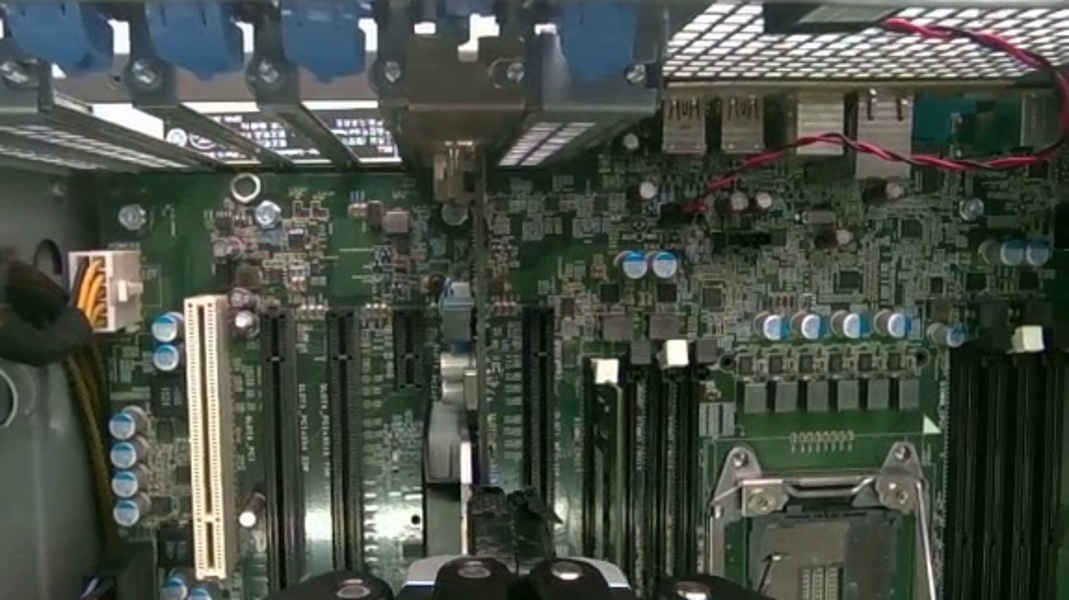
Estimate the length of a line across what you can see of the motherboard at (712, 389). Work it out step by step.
Physical size: about 31.0 cm
Opposite edges: (109, 362), (1055, 405)
Apparent size = sqrt((1055 - 109)^2 + (405 - 362)^2) = 947 px
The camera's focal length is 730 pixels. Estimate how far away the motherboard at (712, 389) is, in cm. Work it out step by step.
Distance from the camera = focal length * physical size / apparent size = 730 * 31.0 / 947 = 23.9 cm
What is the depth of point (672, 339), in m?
0.220
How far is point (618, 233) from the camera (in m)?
0.234
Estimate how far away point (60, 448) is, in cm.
21.3
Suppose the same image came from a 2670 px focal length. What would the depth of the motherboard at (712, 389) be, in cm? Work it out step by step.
Distance from the camera = focal length * physical size / apparent size = 2670 * 31.0 / 947 = 87.4 cm
